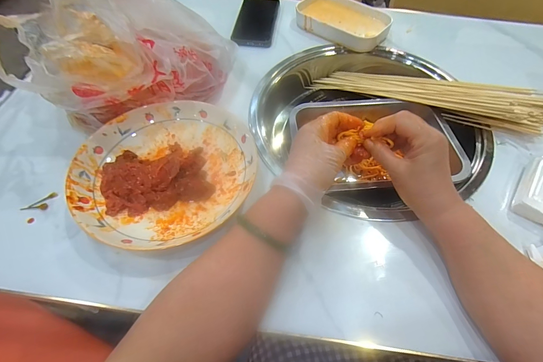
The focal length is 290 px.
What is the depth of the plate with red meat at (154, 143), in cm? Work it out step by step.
Edges: (65, 178), (256, 178)
True size ≈ 25.6 cm
Size in pixels = 256 − 65 = 191 px
Distance = focal length × true size ÷ size in pixels = 290 × 25.6 ÷ 191 = 38.9 cm
